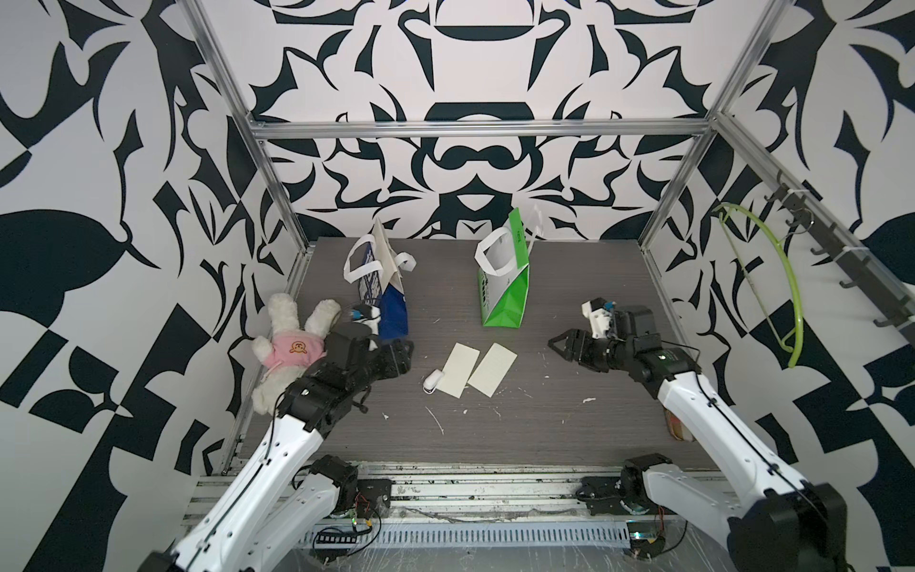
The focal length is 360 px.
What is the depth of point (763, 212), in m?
0.798
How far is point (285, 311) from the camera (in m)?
0.932
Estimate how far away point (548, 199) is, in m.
1.151
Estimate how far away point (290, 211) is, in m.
1.147
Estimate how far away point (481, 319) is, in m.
1.018
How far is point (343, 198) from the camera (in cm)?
113.0
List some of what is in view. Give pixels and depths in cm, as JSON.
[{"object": "green hose loop", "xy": [784, 344], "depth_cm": 71.2}]
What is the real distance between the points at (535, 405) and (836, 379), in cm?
55.9
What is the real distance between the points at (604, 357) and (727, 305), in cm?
45.5
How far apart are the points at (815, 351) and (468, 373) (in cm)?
69.9
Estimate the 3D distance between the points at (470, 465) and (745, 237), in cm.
82.6
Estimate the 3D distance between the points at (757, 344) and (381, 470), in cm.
89.3
